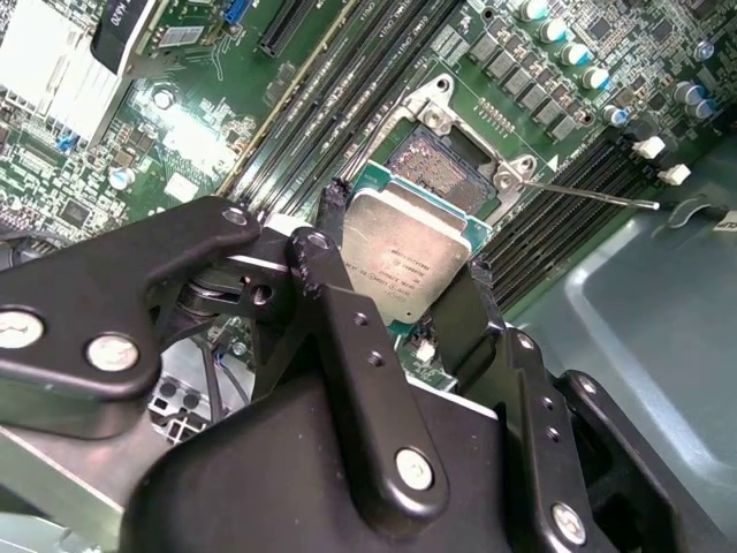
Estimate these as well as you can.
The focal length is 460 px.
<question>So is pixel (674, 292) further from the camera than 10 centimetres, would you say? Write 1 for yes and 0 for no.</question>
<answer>1</answer>
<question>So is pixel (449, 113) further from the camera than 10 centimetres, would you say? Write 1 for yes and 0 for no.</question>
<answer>1</answer>
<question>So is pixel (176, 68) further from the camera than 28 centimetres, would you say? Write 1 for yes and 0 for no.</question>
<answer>0</answer>
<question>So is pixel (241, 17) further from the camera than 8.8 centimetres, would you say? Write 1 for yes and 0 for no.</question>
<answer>1</answer>
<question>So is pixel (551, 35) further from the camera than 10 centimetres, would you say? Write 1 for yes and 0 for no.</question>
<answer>1</answer>
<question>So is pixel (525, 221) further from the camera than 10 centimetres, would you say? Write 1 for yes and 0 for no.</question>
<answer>1</answer>
